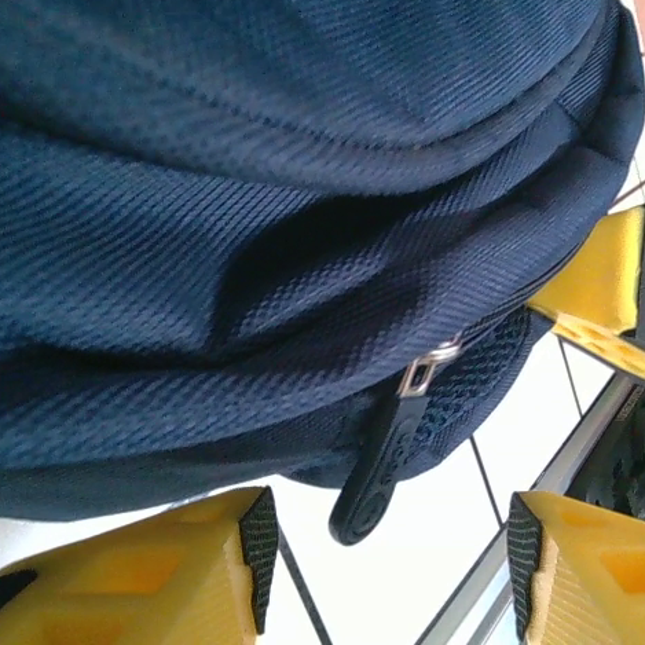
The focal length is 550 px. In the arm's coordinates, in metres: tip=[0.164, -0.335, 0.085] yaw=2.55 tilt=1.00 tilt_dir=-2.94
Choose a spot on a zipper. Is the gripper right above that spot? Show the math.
Zipper: pixel (363, 499)
Spot straight below the gripper: (350, 509)
Offset right in the picture ≈ 0.004 m
Offset up in the picture ≈ 0.001 m
Picture right, in the arm's axes = (cos(yaw), sin(yaw)) = (cos(2.55), sin(2.55)) = (-0.830, 0.558)
Picture up, in the arm's axes = (-sin(yaw), cos(yaw)) = (-0.558, -0.830)
Move = offset right × picture right + offset up × picture up = 0.004 × (-0.830, 0.558) + 0.001 × (-0.558, -0.830) = (-0.004, 0.001) m
Target = tip + move = (0.164, -0.335) + (-0.004, 0.001) = (0.160, -0.334) m
Distance to move = √((-0.004)² + 0.001²) = 0.004 m
Lined up (within 0.02 m)? 0.004 < 0.02, so yes
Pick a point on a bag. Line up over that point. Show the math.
Bag: pixel (235, 201)
Spot straight below the gripper: (350, 509)
Offset right in the picture ≈ -0.035 m
Offset up in the picture ≈ 0.046 m
Picture right, in the arm's axes = (cos(yaw), sin(yaw)) = (cos(2.55), sin(2.55)) = (-0.830, 0.558)
Picture up, in the arm's axes = (-sin(yaw), cos(yaw)) = (-0.558, -0.830)
Move = offset right × picture right + offset up × picture up = -0.035 × (-0.830, 0.558) + 0.046 × (-0.558, -0.830) = (0.003, -0.058) m
Target = tip + move = (0.164, -0.335) + (0.003, -0.058) = (0.167, -0.393) m
Distance to move = √(0.003² + (-0.058)²) = 0.058 m
Lined up before the move (within 0.02 m)? 0.058 ≥ 0.02, so no
